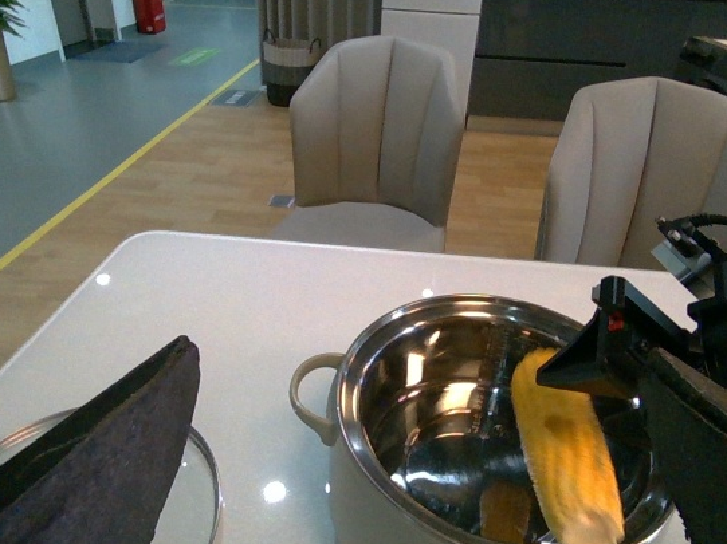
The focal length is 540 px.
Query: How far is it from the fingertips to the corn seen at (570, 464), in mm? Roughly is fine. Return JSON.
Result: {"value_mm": 255}
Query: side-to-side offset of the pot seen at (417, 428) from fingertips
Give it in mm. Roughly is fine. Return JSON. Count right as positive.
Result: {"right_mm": 34}
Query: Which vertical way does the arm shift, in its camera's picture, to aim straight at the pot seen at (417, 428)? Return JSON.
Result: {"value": "down"}
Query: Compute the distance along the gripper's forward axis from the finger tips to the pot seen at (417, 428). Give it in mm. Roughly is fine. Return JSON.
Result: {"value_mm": 240}
